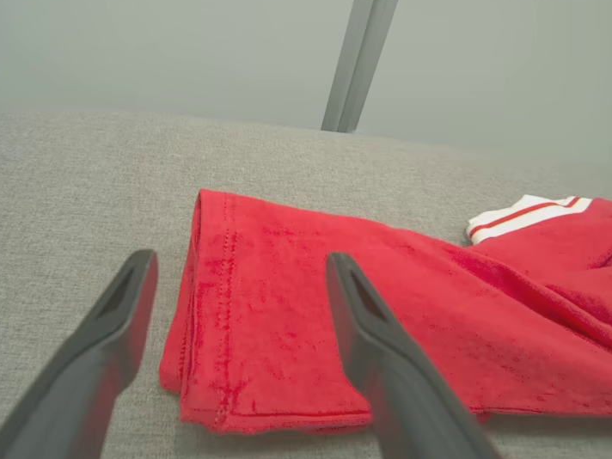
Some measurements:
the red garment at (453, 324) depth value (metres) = 0.203
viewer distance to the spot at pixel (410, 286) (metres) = 0.214
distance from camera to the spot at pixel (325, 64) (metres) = 0.719
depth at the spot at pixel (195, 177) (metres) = 0.300
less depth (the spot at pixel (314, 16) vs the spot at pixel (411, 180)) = spot at pixel (411, 180)
